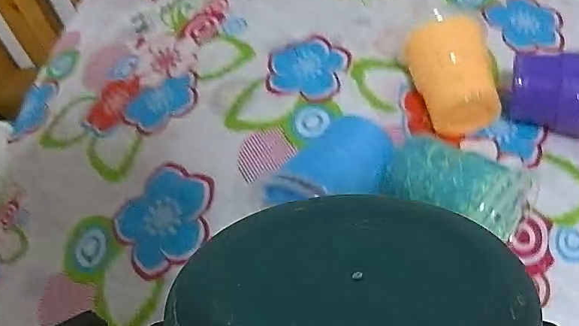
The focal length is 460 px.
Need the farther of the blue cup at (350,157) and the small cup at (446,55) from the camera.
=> the small cup
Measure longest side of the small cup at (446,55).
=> roughly 9.0cm
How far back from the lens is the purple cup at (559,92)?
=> roughly 31.3cm
